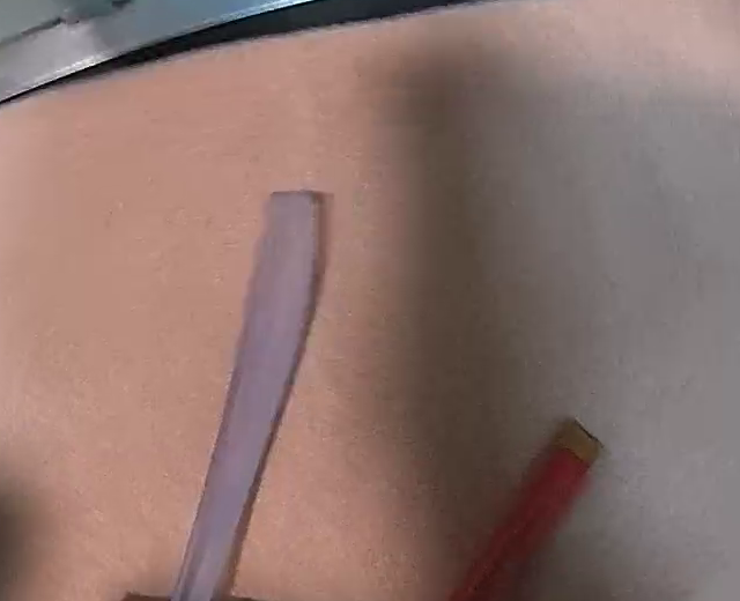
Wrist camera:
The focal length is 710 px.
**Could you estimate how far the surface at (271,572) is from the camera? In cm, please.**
11.4 centimeters

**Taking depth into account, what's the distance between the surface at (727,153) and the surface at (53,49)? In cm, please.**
17.4 centimeters

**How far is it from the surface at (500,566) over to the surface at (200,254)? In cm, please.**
7.7 centimeters

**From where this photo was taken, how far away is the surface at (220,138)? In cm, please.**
13.9 centimeters

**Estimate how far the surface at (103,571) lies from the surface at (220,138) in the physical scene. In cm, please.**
8.7 centimeters

